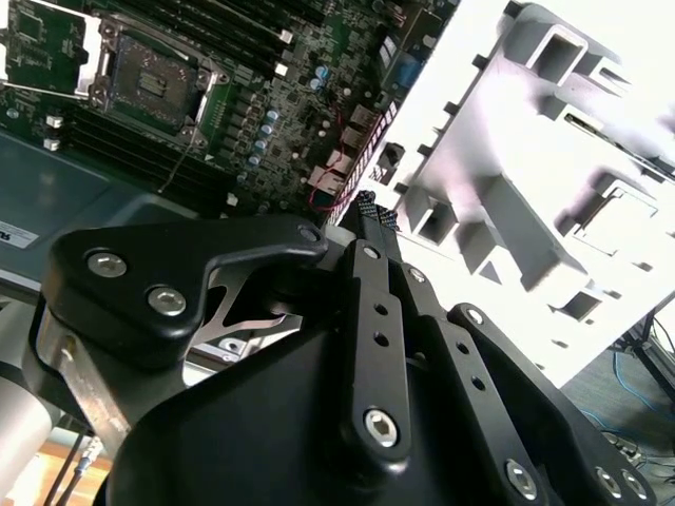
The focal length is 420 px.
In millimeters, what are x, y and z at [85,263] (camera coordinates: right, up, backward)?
(-44, -2, -73)

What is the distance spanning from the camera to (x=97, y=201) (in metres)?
0.328

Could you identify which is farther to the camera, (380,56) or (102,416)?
(380,56)

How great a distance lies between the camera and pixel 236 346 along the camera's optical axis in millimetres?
257

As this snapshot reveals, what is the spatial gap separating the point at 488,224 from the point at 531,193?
4.4 centimetres

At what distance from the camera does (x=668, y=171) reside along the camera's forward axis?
33.7 cm

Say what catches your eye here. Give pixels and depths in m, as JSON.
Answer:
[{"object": "socket", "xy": [158, 78], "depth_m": 0.314}]

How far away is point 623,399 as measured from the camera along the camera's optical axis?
1.708 meters

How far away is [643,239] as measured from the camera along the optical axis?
0.396 meters

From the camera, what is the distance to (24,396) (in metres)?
0.375

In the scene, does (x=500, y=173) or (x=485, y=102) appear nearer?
(x=485, y=102)

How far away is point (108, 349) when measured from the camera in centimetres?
7.0

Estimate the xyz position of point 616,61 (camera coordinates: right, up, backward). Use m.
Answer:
(0.210, 0.142, -0.310)

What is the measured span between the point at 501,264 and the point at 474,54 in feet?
0.645

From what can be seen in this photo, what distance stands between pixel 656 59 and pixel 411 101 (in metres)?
0.260

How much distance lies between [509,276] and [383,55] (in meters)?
0.263

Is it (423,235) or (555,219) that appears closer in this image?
(423,235)

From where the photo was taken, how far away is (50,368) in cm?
8.1
